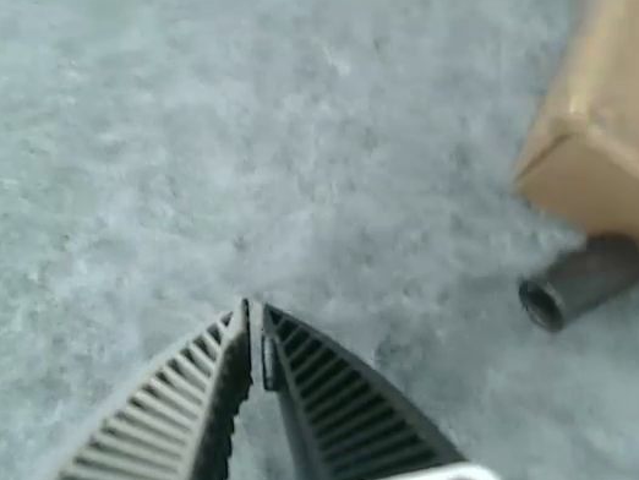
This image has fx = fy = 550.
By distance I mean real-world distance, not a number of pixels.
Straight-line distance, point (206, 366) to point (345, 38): 12 centimetres.
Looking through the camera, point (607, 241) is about 16 centimetres away.
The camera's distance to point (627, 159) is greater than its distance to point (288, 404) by 3 centimetres.
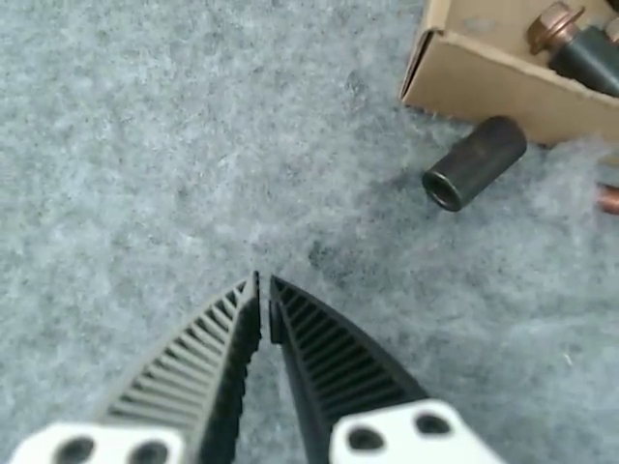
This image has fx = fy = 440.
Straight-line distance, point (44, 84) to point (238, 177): 8 centimetres.
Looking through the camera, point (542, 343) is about 14 centimetres away.
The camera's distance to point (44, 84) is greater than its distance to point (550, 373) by 3 centimetres.
